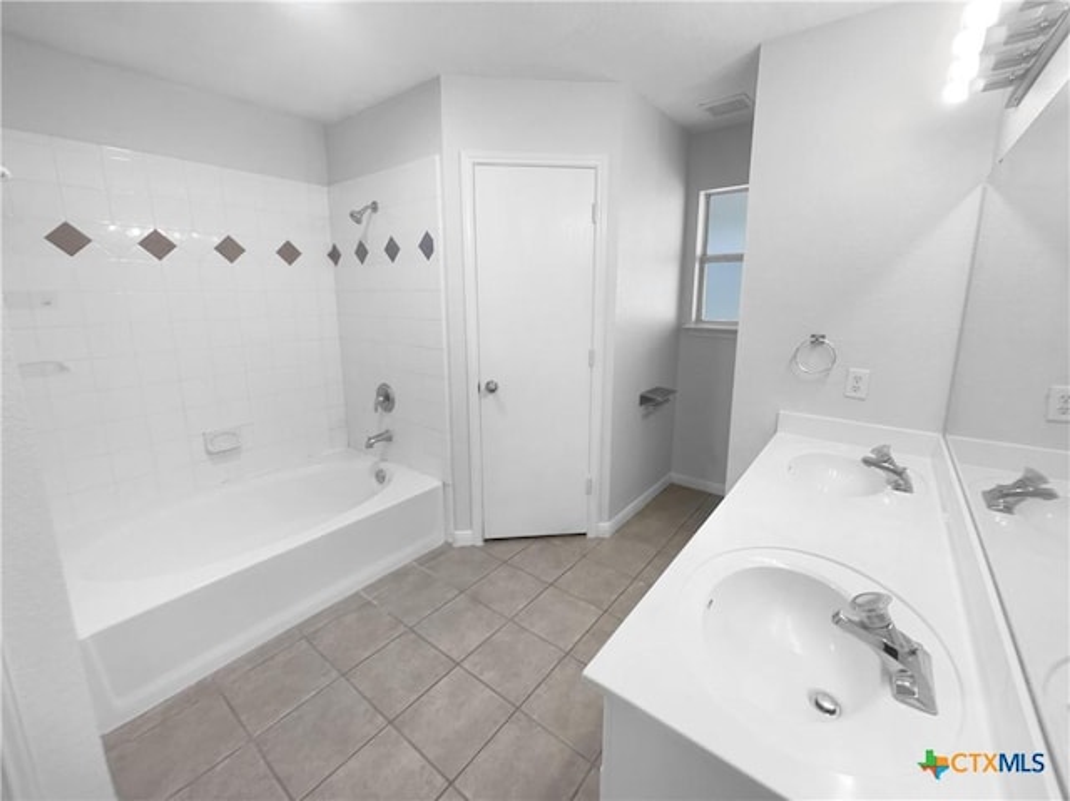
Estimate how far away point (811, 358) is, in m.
1.82
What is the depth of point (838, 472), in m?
1.63
